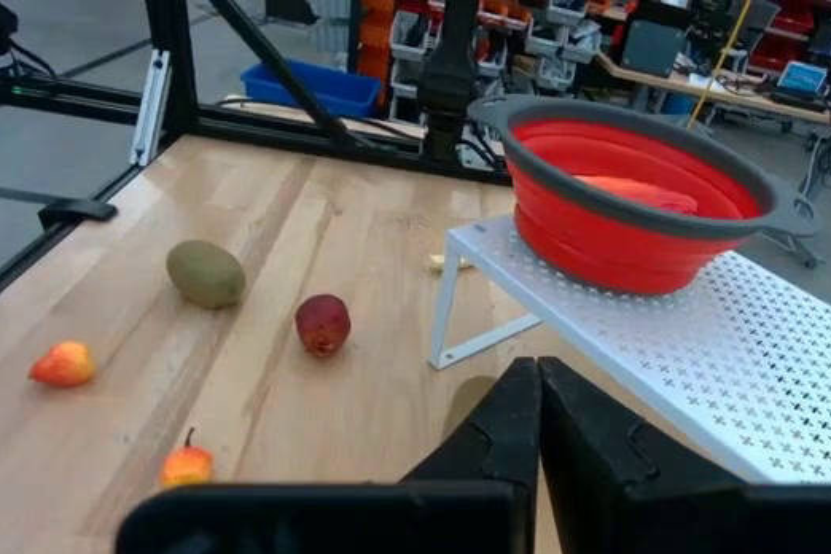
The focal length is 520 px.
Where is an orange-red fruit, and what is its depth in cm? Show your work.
Location: (62, 368)
Edges: (62, 343), (62, 386)
Span in pixels = 386 - 343 = 43 px
True span ≈ 3.0 cm
Depth = focal length · true span / span in pixels = 520 · 3.0 / 43 = 36.3 cm
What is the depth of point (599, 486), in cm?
6.4
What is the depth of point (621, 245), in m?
0.301
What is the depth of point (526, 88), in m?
2.268
